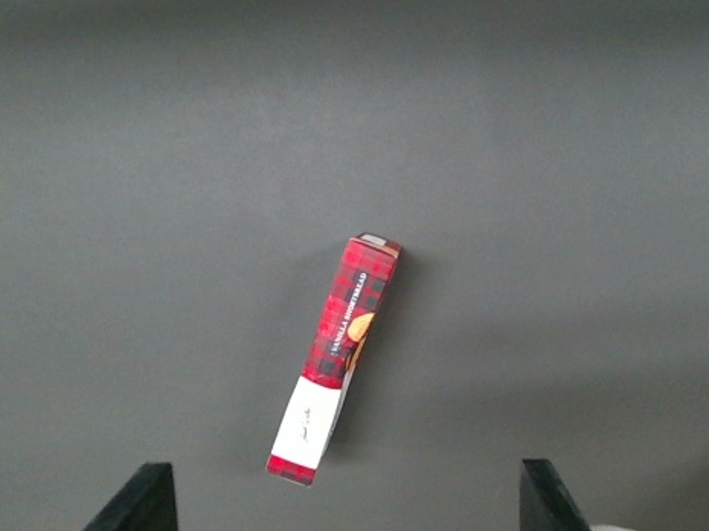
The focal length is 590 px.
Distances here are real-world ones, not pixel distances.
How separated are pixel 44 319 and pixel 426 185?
0.394 m

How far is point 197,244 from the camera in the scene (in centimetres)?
57.4

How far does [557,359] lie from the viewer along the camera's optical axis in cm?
55.4

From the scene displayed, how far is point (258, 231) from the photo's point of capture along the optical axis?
0.569m

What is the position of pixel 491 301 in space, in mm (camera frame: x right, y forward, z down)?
(130, 555, 34)

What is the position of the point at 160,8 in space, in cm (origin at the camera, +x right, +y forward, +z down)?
(-17.8, 55.6, -23.6)

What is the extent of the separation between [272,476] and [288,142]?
339 mm

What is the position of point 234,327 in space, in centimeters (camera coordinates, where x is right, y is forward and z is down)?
(-11.6, 58.0, 6.0)

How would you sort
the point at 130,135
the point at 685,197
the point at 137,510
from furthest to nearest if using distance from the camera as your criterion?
the point at 130,135, the point at 685,197, the point at 137,510

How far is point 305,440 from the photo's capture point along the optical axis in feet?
1.698

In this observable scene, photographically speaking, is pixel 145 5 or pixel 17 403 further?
pixel 17 403

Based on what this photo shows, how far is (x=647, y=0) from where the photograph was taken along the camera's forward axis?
0.517 m

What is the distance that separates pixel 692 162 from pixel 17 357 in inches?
26.56

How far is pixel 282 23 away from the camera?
1.799 ft

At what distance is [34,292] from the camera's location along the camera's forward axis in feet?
1.946

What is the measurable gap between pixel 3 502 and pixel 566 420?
57.4 centimetres

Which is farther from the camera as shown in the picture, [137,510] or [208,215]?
[208,215]

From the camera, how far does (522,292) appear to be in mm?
551

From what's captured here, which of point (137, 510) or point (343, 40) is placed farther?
point (343, 40)

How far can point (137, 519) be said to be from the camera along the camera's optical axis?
0.121 m

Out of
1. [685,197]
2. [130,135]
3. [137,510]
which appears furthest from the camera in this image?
[130,135]

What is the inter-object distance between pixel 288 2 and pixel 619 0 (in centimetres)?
29.8

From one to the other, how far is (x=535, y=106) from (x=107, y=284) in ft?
1.445
